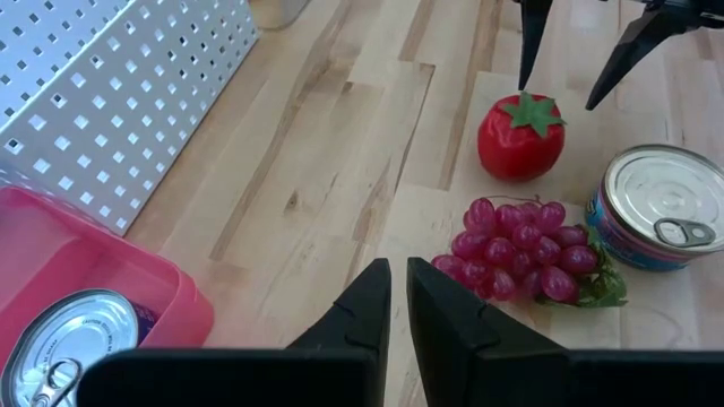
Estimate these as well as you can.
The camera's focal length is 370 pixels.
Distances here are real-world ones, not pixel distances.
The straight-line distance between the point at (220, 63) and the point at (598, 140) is 37.6 centimetres.
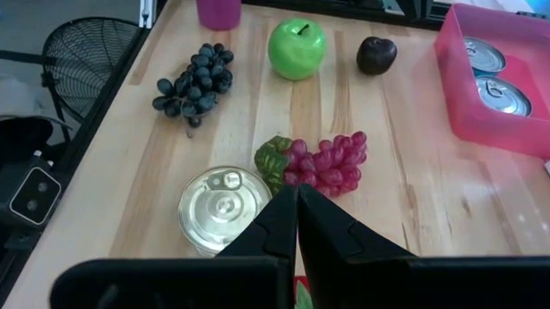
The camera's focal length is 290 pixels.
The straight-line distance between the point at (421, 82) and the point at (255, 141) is 29.1 centimetres.
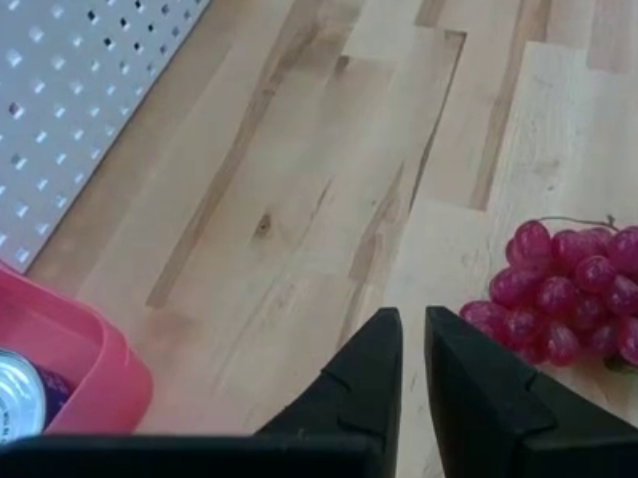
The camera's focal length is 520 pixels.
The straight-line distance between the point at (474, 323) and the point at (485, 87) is 19.4 centimetres.
